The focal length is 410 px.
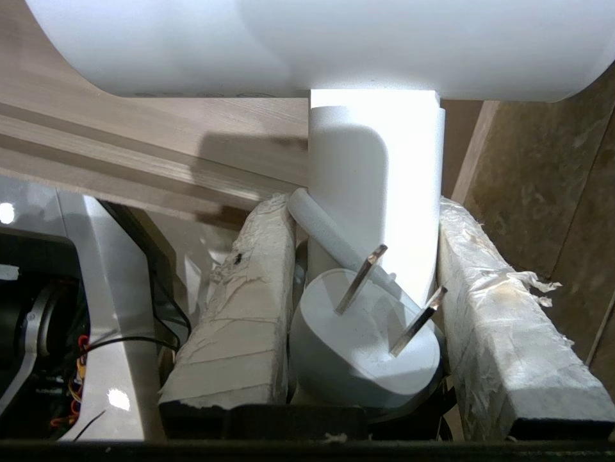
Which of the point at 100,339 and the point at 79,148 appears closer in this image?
the point at 79,148

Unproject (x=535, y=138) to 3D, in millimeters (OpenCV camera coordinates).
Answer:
(294, -119, 509)

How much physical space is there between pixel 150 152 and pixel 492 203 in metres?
0.452

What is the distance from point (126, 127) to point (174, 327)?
0.321 metres

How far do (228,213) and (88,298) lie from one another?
0.304m

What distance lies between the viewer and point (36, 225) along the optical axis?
0.534 m

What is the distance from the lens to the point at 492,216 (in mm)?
553

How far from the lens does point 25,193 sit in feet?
1.712

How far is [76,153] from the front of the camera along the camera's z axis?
0.408 metres

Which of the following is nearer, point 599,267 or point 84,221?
point 599,267

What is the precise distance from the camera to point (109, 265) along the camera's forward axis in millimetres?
568

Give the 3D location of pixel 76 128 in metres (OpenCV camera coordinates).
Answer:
(-0.268, -0.119, 0.492)

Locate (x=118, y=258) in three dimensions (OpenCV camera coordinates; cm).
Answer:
(-25.9, 3.8, 58.0)

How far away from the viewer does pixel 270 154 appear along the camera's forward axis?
543 mm

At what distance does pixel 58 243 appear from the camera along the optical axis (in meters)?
0.545

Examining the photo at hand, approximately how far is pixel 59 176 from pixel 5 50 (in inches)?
9.62

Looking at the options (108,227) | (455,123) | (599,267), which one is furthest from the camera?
(108,227)

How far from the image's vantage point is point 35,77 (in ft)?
1.586

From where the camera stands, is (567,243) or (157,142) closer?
(567,243)

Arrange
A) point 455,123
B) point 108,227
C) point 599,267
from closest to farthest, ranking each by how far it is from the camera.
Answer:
point 599,267 < point 455,123 < point 108,227

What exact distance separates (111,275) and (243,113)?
0.921 feet

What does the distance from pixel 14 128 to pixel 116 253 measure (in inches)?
8.64

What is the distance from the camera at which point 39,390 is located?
65.5 cm
